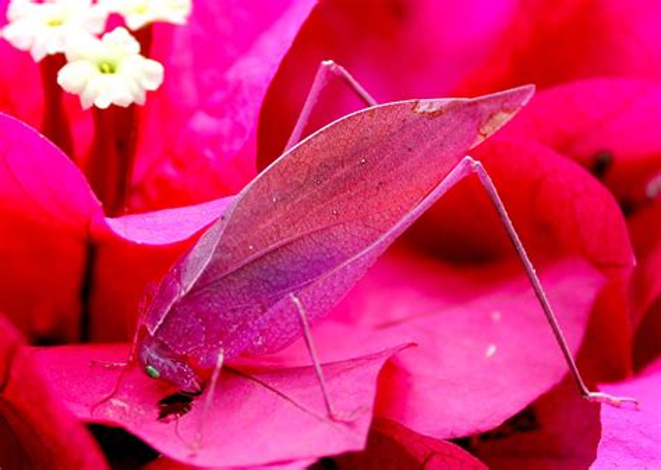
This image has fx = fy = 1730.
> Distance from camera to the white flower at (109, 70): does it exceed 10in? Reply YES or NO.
NO.
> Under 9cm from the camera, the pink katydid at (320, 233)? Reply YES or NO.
NO.
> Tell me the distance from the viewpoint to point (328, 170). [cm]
I'd say 15.9cm.
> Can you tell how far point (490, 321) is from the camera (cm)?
Its depth is about 16.8cm.
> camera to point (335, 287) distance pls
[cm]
16.2cm or so.
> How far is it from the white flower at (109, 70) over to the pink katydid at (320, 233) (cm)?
Just about 2.8cm.
